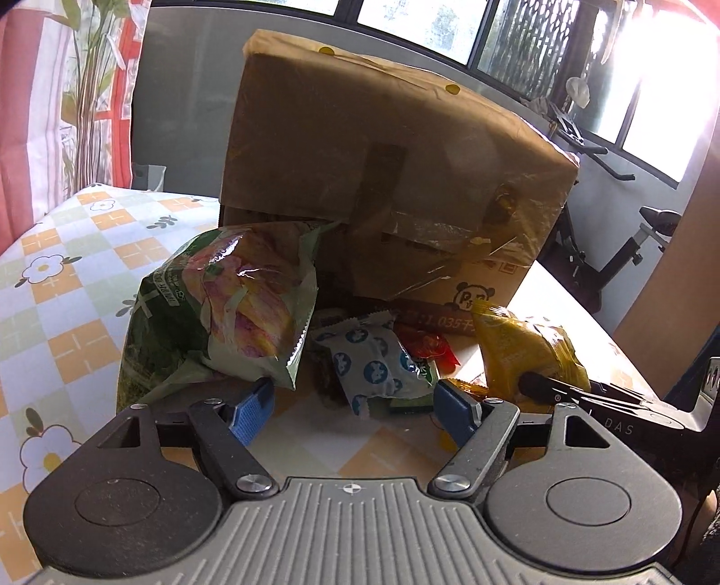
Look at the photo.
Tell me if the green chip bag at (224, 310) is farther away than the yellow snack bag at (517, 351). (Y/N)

N

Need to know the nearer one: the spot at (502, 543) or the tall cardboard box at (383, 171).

That would be the spot at (502, 543).

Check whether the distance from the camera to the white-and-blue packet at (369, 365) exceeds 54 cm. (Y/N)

N

